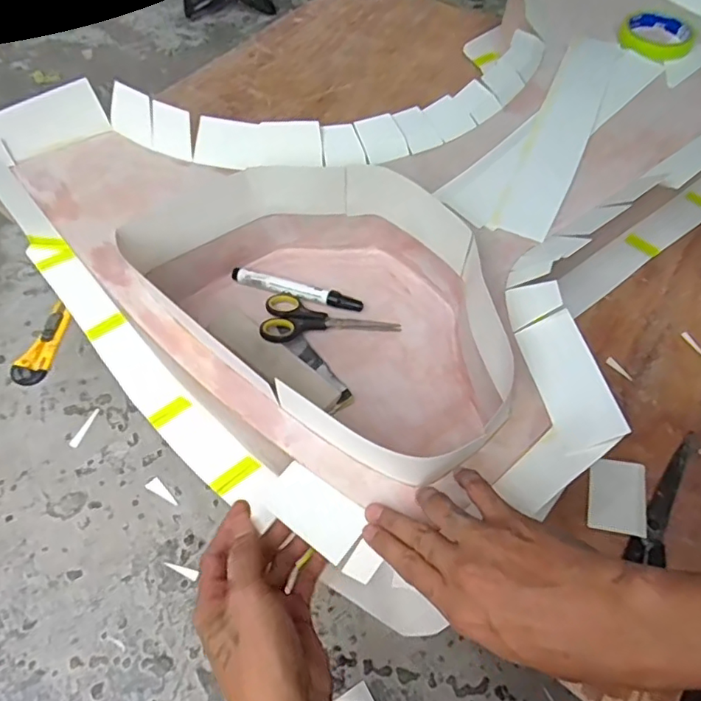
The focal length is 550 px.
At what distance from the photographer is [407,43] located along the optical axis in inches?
36.55

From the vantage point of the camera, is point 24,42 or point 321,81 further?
point 24,42

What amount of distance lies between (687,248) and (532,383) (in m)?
0.393

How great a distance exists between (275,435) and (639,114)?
0.546m

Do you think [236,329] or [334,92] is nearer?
[236,329]

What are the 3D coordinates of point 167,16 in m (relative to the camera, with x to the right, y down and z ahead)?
(-0.475, -0.873, 1.418)

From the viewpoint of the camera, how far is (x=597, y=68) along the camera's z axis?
632mm

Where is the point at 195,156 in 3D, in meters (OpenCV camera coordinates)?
(-0.163, -0.207, 0.584)

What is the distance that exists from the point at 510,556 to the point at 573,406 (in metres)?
0.162

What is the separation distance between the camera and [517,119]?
23.50 inches

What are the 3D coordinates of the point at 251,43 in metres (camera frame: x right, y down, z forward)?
(-0.169, -0.531, 0.932)

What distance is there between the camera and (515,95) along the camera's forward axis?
619 mm

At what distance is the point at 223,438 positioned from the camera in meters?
0.575

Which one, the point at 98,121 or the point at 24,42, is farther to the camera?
the point at 24,42

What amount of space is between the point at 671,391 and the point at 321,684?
45.5cm

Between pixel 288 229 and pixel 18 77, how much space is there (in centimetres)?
112.9

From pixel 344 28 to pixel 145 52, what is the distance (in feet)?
2.117

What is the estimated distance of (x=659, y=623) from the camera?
26.3 centimetres

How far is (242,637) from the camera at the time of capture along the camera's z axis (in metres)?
0.343

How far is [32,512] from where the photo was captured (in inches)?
31.27

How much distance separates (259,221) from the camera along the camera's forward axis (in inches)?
23.20

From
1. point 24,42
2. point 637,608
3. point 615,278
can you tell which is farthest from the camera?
point 24,42

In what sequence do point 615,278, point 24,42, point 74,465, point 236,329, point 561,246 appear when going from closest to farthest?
point 561,246
point 236,329
point 615,278
point 74,465
point 24,42
